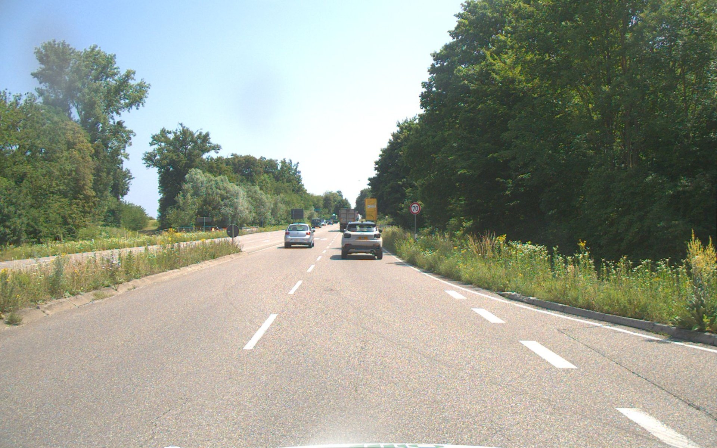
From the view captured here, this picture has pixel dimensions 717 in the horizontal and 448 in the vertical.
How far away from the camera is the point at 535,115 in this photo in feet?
80.1

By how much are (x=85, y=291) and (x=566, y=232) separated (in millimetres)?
19279

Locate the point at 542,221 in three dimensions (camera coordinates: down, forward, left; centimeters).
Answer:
(8, 3003, -888)

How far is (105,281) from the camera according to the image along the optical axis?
12399 mm

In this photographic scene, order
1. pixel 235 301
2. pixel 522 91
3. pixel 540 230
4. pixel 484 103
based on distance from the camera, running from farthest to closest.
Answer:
1. pixel 484 103
2. pixel 540 230
3. pixel 522 91
4. pixel 235 301

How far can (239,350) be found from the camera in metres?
7.32

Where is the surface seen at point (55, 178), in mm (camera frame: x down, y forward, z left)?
(-4025, 61256, 31405)

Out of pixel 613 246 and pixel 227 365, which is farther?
pixel 613 246

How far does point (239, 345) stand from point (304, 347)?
83 centimetres

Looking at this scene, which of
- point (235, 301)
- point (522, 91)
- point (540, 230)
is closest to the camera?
point (235, 301)

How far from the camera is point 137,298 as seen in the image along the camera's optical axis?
1211 cm

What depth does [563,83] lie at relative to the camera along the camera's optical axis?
21822mm

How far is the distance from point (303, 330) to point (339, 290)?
17.4ft

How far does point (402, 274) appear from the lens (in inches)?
726

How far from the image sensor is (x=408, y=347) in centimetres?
766

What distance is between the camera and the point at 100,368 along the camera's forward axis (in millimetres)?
6346

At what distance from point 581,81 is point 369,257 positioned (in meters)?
11.4

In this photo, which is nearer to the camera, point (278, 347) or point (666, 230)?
point (278, 347)

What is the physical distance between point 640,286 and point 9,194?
2284 inches

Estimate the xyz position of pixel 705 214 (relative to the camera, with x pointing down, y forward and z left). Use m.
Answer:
(-0.15, 17.25, -9.75)

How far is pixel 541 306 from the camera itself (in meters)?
11.5

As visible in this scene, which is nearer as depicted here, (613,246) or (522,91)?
(613,246)

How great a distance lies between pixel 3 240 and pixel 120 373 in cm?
5602
